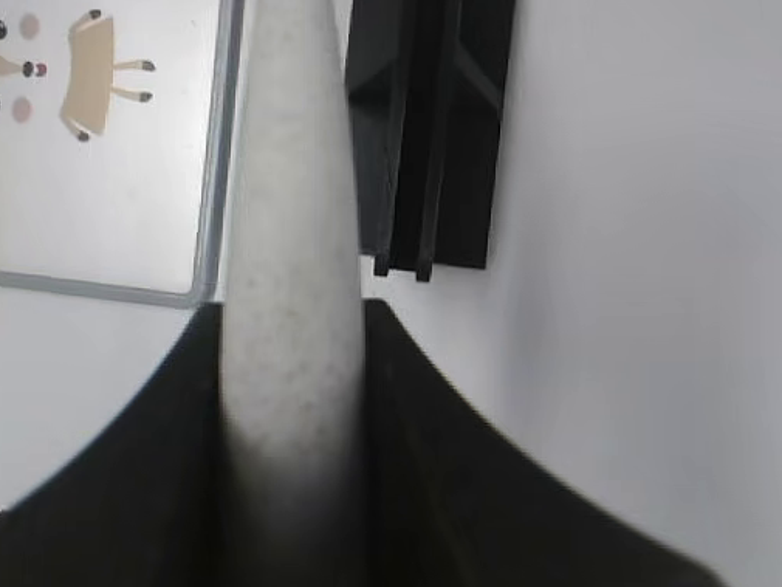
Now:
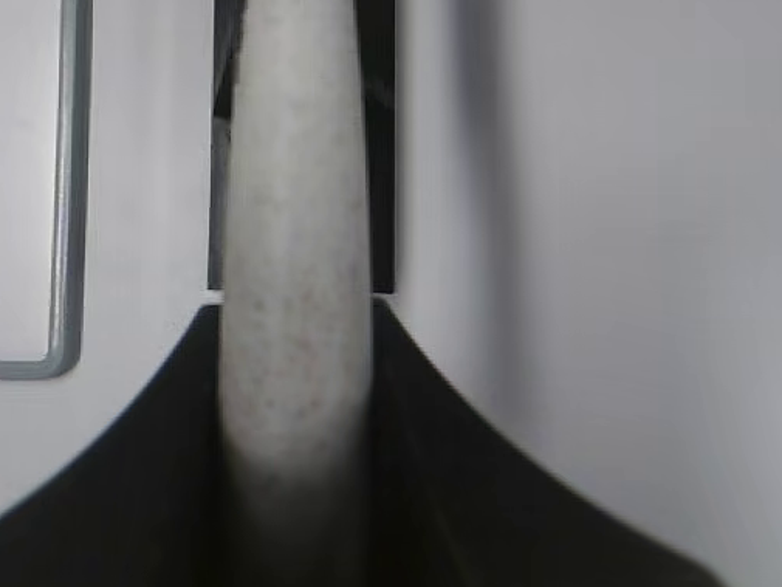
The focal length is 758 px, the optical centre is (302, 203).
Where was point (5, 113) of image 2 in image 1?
[168, 82]
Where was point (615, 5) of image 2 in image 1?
[718, 30]
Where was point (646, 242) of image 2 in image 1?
[717, 244]
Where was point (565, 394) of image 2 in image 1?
[627, 366]
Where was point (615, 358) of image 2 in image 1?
[675, 341]
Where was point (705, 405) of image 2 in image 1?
[749, 388]
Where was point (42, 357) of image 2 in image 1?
[186, 290]
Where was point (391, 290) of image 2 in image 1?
[483, 265]
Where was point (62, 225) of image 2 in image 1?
[209, 181]
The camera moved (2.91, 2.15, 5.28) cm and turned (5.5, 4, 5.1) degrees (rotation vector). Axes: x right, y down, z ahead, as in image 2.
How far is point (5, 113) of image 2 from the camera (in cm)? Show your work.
Match in image 1: (168, 82)
Lens distortion: small
With the camera's turn undone = (168, 82) rotated by (-5.5, -4, -5.1) degrees = (107, 169)
Disparity in x = 107 - 5 = 102 px
Pixels from centre = 107 - 302 = -195 px
Depth = (focal length * move right - pixels from centre * move ahead) / disparity = (758 * 2.91 - (-195) * 5.28) / 102 = (2205.78 - (-1029.6)) / 102 = 3235.38 / 102 = 31.7 cm
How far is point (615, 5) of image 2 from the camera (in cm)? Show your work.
Match in image 1: (718, 30)
Lens distortion: small
With the camera's turn undone = (718, 30) rotated by (-5.5, -4, -5.1) degrees = (632, 78)
Disparity in y = 78 - 5 = 73 px
Pixels from centre = 78 - 203 = -125 px
Depth = (focal length * move down - pixels from centre * move ahead) / disparity = (758 * 2.15 - (-125) * 5.28) / 73 = (1629.7 - (-660)) / 73 = 2289.7 / 73 = 31.4 cm
